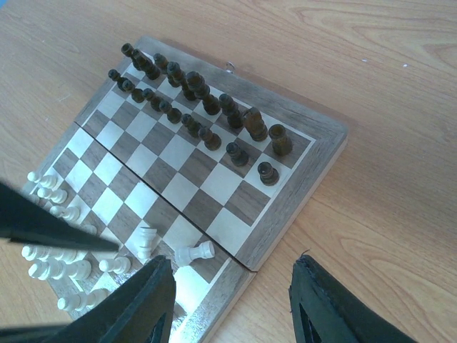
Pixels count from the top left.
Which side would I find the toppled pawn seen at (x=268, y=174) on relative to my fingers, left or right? Right
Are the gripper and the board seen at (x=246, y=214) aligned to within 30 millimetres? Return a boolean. False
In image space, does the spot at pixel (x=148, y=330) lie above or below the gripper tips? Below
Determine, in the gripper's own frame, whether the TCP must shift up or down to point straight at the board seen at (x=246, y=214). Down
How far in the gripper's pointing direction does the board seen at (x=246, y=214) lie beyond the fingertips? Around 12.7 centimetres
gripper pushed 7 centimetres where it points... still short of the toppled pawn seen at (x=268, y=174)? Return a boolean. True
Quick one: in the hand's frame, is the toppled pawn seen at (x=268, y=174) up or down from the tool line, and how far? 2.6 centimetres down
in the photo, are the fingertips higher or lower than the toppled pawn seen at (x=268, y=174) Lower
